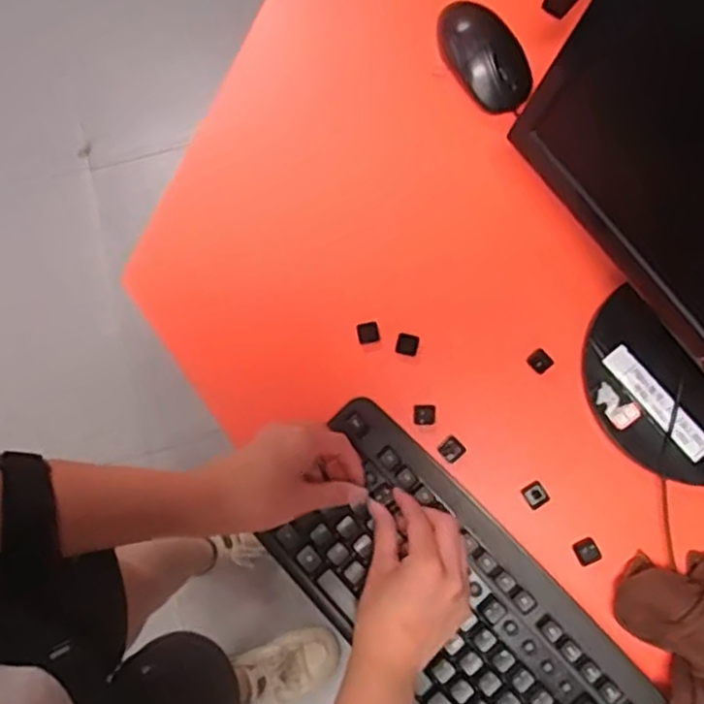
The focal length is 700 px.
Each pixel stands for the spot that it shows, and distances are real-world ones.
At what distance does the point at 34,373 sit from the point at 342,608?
1.67 m

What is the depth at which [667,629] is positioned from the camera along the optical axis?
0.50m

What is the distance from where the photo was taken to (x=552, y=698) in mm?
515

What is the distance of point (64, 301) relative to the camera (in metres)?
1.91

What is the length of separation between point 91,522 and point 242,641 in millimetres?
1007

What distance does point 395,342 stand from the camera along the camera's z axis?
589 millimetres

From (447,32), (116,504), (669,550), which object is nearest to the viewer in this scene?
(116,504)

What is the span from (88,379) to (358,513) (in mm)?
1521

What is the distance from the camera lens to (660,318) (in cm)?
56.7

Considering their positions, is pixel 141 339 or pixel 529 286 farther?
pixel 141 339

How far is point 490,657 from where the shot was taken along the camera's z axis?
51.8 cm

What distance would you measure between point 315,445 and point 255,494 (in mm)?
59

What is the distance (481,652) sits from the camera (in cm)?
51.7

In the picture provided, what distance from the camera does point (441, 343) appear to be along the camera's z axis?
588mm

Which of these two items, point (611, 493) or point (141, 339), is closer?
point (611, 493)

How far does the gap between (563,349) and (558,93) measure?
203 millimetres

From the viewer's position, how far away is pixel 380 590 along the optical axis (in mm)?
474

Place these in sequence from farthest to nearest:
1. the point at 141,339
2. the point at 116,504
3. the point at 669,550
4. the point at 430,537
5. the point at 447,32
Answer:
the point at 141,339, the point at 447,32, the point at 669,550, the point at 430,537, the point at 116,504

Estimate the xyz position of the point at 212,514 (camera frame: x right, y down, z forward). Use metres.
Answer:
(-0.086, 0.101, 0.434)

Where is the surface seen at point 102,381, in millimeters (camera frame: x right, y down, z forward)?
(-660, 78, 1850)

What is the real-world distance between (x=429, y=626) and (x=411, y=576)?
0.03m

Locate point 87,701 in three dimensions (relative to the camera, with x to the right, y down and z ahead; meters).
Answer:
(-0.159, 0.210, 0.421)

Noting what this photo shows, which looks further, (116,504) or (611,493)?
(611,493)
